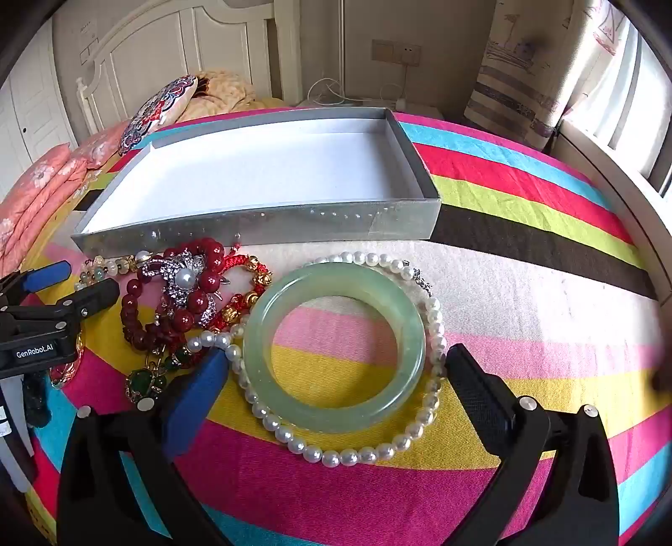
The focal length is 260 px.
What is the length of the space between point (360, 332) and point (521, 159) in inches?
12.70

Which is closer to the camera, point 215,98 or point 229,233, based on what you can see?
point 229,233

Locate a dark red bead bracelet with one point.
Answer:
(193, 300)

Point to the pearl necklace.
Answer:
(348, 455)

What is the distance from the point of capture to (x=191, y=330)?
0.379ft

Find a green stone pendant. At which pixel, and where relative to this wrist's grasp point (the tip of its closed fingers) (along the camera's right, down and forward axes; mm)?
(144, 384), offset (-96, 16, -36)

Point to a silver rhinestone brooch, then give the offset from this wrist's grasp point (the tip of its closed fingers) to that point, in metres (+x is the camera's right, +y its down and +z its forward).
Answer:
(182, 277), offset (-0.082, -0.037, -0.011)

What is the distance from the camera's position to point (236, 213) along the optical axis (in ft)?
0.44

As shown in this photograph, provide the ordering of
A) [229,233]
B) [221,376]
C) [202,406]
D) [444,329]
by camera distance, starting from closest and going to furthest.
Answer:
1. [202,406]
2. [221,376]
3. [444,329]
4. [229,233]

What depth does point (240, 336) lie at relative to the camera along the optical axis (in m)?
0.12

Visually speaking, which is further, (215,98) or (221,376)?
(215,98)

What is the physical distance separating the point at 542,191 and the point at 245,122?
33.8 centimetres

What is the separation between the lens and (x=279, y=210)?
0.438ft

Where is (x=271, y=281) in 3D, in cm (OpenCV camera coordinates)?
(-3.6, 0.2, 13.8)

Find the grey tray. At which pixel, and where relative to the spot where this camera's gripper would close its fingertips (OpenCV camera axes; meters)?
(261,228), offset (-0.045, -0.065, 0.014)

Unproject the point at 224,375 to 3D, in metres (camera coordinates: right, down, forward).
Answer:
(-0.051, 0.044, 0.104)

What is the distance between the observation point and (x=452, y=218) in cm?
17.2

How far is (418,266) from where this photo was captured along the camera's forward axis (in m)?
0.15

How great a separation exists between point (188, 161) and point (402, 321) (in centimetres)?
27.3

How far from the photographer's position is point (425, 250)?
154 mm

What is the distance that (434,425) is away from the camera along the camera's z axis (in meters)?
0.10

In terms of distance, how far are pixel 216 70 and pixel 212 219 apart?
1.08 meters

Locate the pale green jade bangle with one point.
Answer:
[334,348]
